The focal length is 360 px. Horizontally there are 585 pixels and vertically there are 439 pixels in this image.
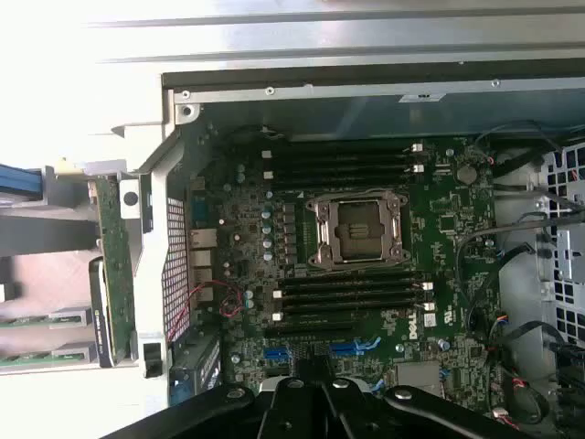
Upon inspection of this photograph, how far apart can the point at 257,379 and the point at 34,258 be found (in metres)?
0.259

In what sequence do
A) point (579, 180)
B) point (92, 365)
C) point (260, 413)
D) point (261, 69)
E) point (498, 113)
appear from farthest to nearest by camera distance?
1. point (92, 365)
2. point (579, 180)
3. point (498, 113)
4. point (261, 69)
5. point (260, 413)

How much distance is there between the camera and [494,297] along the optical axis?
363mm

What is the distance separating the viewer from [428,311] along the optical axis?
0.363 m

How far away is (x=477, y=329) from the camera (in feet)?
1.178

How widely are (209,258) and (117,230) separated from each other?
0.086 metres

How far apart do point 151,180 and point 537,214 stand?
37.1 centimetres

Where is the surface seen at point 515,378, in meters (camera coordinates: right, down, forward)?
(0.225, 0.156, 0.358)

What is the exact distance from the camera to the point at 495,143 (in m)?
0.371

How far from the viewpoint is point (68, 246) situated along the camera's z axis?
1.087ft

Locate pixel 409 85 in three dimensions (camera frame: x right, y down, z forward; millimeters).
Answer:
(71, -83, 216)

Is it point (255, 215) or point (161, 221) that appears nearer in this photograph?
point (161, 221)

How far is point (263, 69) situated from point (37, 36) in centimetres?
32.4

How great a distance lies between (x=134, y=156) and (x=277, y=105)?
0.102 meters

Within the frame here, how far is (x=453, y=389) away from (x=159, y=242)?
1.060 ft

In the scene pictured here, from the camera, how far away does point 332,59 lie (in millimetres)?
387

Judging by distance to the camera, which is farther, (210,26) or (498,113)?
(210,26)

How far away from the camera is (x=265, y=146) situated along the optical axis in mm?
354

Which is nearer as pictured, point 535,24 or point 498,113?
point 498,113

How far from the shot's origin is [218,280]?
35.3 cm

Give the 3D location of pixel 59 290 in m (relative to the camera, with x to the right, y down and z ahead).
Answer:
(-0.237, 0.068, 0.364)

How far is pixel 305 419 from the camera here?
0.085 meters

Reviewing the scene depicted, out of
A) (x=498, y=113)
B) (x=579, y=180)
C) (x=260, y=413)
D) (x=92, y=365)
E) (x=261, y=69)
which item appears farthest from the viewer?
(x=92, y=365)
